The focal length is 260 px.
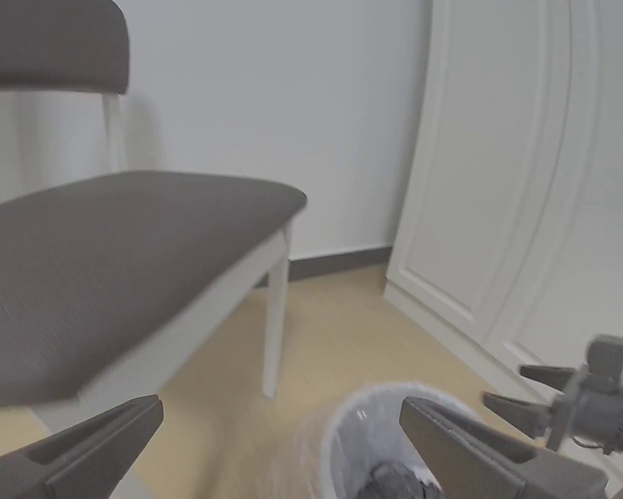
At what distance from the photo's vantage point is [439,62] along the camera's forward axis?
0.636 m

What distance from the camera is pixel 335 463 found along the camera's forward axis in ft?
0.723

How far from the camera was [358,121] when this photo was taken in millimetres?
861

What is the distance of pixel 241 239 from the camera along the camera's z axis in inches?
7.57

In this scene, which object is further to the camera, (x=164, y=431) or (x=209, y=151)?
(x=209, y=151)

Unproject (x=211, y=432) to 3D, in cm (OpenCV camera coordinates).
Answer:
(-18.6, 35.3, 41.3)

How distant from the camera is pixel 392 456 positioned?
310 mm

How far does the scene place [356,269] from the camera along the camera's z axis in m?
1.155

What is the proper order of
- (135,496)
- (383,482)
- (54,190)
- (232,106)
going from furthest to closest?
(232,106), (54,190), (383,482), (135,496)

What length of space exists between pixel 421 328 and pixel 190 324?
2.711 ft

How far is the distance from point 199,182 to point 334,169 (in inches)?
24.88

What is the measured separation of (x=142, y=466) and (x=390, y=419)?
1.413 ft

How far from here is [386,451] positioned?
0.314 m

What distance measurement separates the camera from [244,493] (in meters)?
0.321

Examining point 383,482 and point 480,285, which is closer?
point 383,482

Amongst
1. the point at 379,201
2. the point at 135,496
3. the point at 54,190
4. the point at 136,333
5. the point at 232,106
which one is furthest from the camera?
the point at 379,201

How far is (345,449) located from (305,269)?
0.746m

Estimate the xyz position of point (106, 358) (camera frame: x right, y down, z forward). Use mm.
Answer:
(-79, 42, 78)

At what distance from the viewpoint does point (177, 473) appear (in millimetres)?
322

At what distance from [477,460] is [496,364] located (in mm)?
772

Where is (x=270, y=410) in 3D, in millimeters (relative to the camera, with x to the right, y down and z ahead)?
(-80, 337, 486)

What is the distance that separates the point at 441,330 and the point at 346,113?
2.467ft

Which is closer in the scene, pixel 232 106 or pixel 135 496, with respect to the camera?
pixel 135 496
